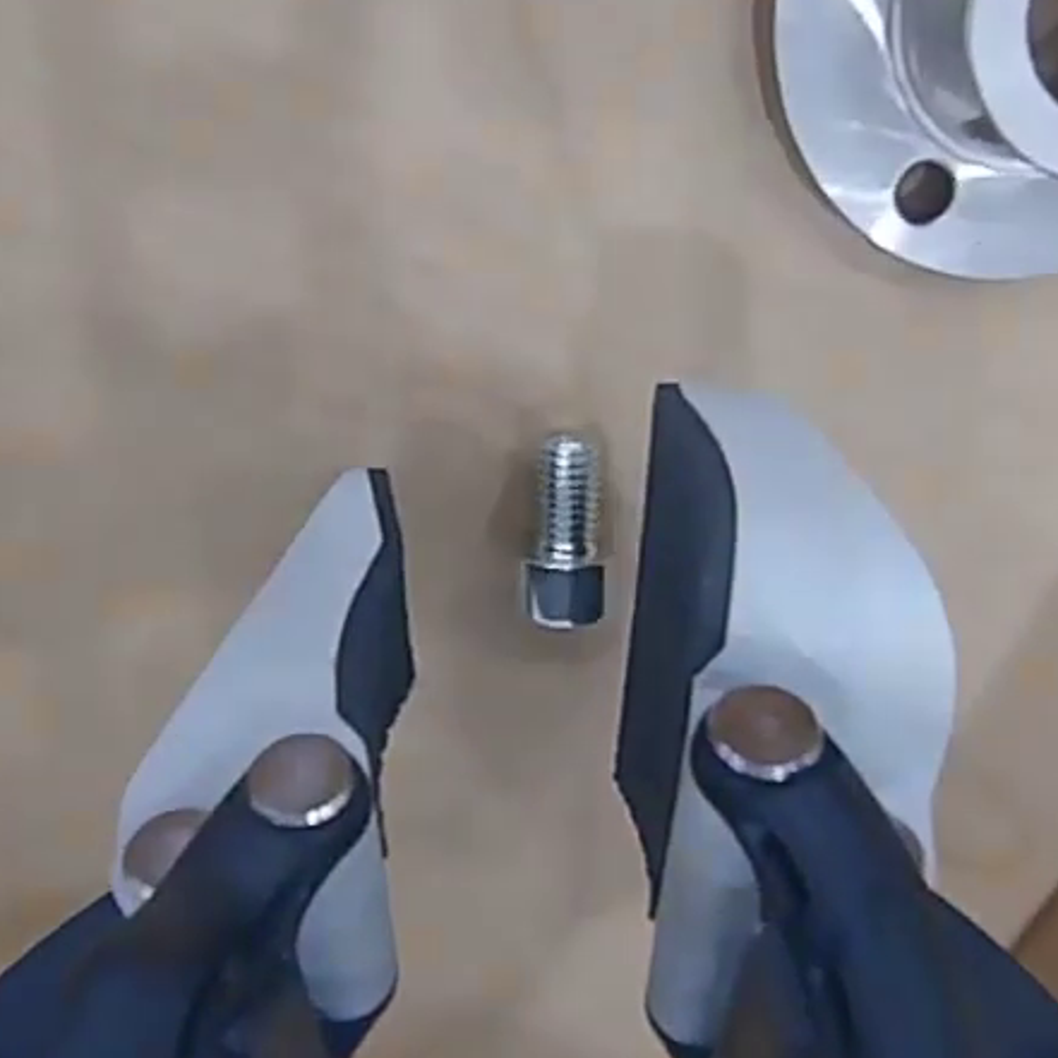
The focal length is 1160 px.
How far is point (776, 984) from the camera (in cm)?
7.8
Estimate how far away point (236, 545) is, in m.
0.140
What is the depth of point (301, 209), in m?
0.125
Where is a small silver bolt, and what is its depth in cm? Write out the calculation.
Position in the image: (562, 557)
Endpoints: (563, 433), (563, 629)
Size in the image = 629 − 433 = 196 px
True size ≈ 2.4 cm
Depth = focal length × true size ÷ size in the image = 1160 × 2.4 ÷ 196 = 14.2 cm
